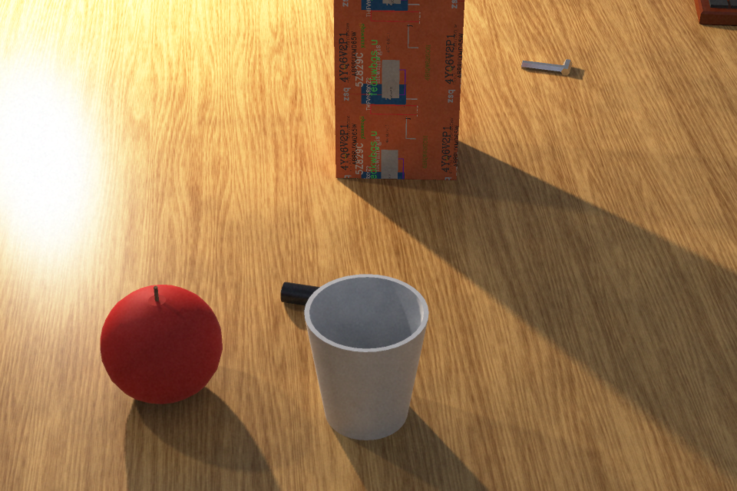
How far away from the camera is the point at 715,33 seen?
1.321 metres

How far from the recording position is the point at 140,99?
48.13 inches

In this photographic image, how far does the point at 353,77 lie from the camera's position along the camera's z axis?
1.071 meters

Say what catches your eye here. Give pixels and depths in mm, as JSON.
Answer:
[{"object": "cup", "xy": [366, 376], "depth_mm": 847}]

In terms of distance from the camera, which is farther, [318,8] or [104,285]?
[318,8]

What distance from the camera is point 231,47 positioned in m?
1.296

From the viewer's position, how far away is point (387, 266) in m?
1.033

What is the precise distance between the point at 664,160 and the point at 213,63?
1.326ft

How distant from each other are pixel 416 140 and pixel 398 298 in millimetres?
242

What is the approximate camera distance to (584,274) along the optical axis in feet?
3.365

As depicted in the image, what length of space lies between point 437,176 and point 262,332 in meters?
0.224

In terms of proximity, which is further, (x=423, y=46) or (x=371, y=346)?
(x=423, y=46)

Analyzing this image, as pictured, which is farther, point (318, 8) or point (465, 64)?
point (318, 8)

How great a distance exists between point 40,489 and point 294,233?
0.295m

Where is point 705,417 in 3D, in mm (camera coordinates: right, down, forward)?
(212, 108, 906)

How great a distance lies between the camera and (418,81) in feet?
3.516

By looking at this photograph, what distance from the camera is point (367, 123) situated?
1.094m

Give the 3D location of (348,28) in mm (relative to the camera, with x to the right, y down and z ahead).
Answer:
(-14, -157, 1048)
